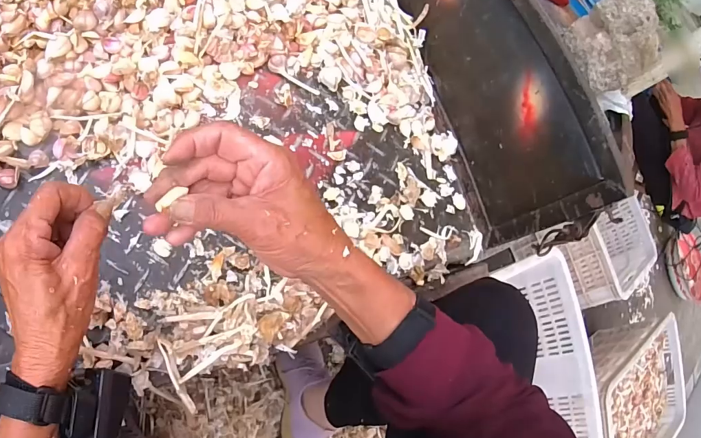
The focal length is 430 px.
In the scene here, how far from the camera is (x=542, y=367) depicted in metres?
0.836

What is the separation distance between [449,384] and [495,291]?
0.166 m

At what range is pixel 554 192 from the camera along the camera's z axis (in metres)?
0.462

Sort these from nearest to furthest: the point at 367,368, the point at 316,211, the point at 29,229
the point at 29,229, the point at 316,211, the point at 367,368

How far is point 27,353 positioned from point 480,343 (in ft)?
1.077

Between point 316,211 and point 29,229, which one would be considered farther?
point 316,211

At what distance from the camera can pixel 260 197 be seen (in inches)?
10.74

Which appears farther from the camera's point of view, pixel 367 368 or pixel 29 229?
pixel 367 368

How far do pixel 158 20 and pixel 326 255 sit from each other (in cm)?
34.6

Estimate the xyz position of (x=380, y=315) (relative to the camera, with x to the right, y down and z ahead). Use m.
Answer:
(0.023, 0.069, 0.303)

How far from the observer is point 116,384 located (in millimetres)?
241

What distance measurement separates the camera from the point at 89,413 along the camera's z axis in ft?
0.697

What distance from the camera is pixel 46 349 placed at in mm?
198

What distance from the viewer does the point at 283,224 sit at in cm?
26.7

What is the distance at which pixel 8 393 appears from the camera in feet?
0.597

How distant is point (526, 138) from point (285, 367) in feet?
1.825

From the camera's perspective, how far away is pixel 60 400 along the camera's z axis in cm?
20.3

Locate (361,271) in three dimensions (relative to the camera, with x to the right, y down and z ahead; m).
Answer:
(0.008, 0.036, 0.297)

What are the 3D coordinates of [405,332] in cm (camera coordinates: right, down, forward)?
(4.2, 8.0, 29.9)

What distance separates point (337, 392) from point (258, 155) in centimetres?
43.3

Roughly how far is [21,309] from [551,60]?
1.767 feet

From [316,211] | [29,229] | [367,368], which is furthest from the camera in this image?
[367,368]
